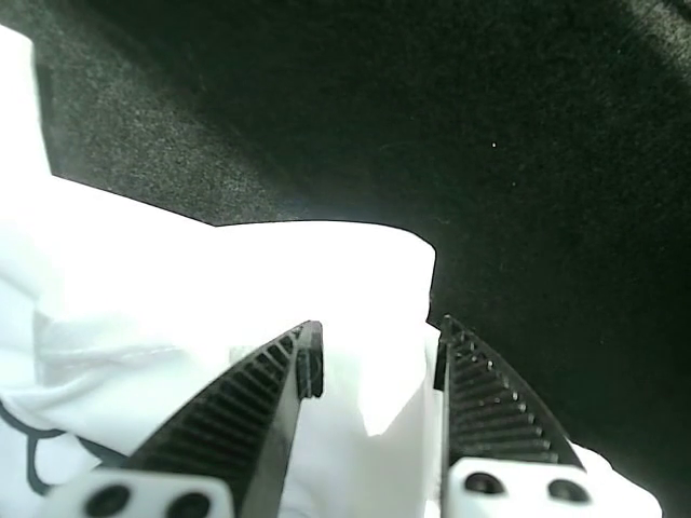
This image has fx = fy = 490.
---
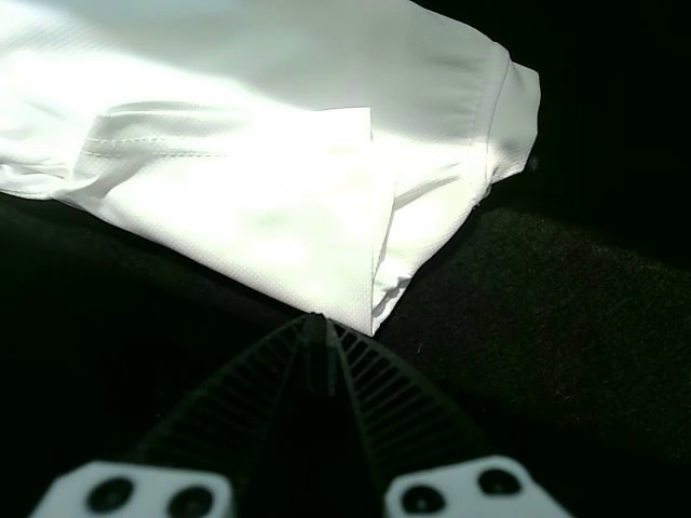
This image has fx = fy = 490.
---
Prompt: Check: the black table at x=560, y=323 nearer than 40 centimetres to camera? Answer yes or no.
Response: yes

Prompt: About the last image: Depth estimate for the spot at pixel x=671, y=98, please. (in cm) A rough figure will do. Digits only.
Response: 22

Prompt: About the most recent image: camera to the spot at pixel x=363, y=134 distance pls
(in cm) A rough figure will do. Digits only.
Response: 20

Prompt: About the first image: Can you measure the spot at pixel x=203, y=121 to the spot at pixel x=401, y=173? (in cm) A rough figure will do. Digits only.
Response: 6

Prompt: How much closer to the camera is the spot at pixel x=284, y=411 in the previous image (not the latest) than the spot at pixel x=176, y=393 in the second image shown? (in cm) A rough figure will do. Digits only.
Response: 11

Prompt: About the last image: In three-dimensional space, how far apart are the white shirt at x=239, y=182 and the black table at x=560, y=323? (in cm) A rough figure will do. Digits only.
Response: 16

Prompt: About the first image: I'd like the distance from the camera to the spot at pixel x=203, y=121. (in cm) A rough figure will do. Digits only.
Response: 15

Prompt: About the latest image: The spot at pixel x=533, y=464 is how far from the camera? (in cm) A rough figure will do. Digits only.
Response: 23

